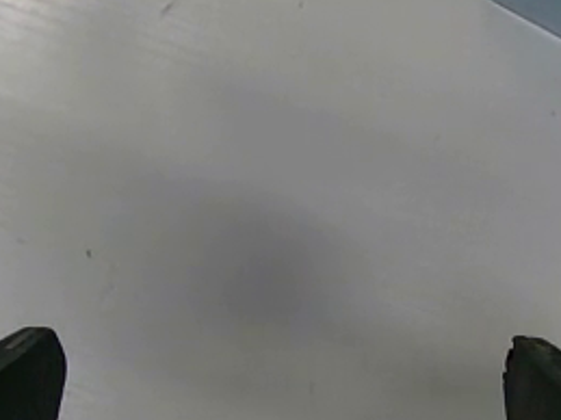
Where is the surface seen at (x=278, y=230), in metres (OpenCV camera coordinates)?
(-0.001, 0.009, 0.347)

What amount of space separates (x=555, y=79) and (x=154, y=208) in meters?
0.174

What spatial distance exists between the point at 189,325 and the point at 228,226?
44 millimetres

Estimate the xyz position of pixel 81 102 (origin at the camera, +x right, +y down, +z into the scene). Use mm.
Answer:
(-74, -39, 321)

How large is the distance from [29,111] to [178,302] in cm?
9.3

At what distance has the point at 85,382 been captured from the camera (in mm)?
345

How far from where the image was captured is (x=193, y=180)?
33.5 cm

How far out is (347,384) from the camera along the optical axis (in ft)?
1.207

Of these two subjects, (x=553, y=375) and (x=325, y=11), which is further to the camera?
(x=325, y=11)

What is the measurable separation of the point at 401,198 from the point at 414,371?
3.12 inches

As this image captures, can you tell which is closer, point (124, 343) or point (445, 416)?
point (124, 343)

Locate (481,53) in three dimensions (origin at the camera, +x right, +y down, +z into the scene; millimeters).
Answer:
(82, -64, 347)

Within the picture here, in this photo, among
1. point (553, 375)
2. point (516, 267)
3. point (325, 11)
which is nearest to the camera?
point (553, 375)

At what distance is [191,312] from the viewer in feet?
1.138

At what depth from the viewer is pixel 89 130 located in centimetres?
32.3

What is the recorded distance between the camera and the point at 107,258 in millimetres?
335

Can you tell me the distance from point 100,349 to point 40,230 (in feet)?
0.178

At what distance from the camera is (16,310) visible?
1.091 feet

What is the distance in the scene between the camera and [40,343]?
138 mm

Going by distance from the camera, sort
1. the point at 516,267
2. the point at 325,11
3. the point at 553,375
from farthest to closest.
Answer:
the point at 516,267
the point at 325,11
the point at 553,375

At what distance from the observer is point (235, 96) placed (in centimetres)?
33.1

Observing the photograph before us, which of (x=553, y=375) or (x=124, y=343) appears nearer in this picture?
(x=553, y=375)

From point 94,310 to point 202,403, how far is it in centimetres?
6.1
